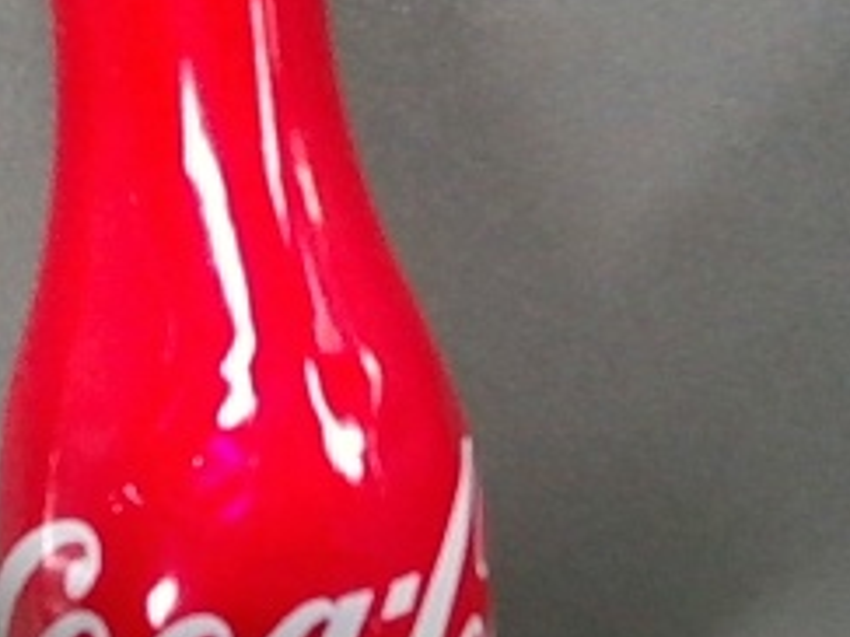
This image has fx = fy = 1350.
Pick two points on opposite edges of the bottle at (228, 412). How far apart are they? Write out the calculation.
Physical span ≈ 4.2 cm
Edge pixels: (8, 412), (459, 412)
Apparent span = 459 - 8 = 451 px
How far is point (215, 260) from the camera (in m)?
0.119
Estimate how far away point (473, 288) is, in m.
0.166
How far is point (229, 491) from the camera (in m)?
0.114
